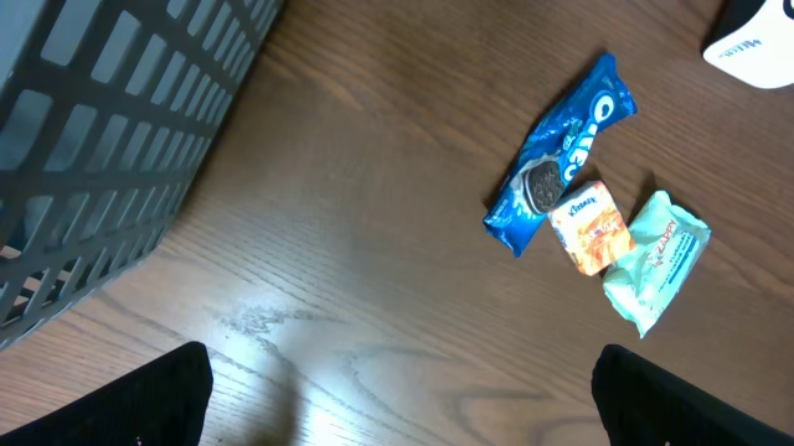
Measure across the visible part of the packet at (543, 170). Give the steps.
True size ≈ 17.4 cm
Edge pixels: (492, 234), (619, 78)
Apparent size = sqrt((619 - 492)^2 + (234 - 78)^2) = 201 px
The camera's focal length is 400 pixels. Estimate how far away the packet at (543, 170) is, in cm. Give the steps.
Distance = focal length * true size / apparent size = 400 * 17.4 / 201 = 34.6 cm
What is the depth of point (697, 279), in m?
0.410
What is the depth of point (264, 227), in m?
0.356
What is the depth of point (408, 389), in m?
0.386
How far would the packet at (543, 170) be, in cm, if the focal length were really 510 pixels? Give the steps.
Distance = focal length * true size / apparent size = 510 * 17.4 / 201 = 44.1 cm
